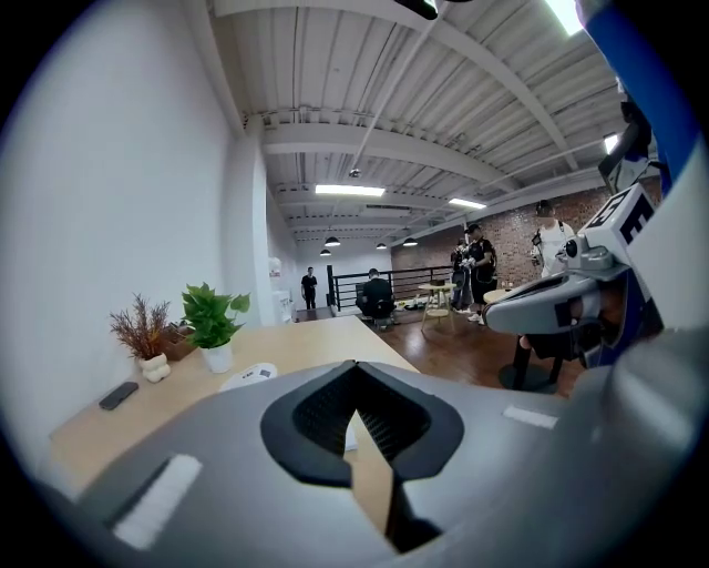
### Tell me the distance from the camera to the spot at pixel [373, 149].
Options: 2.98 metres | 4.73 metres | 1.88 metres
1.88 metres

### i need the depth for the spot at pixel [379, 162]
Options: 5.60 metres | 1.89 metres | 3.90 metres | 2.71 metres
2.71 metres

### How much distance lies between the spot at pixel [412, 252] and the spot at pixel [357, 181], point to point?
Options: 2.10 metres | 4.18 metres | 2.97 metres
2.97 metres

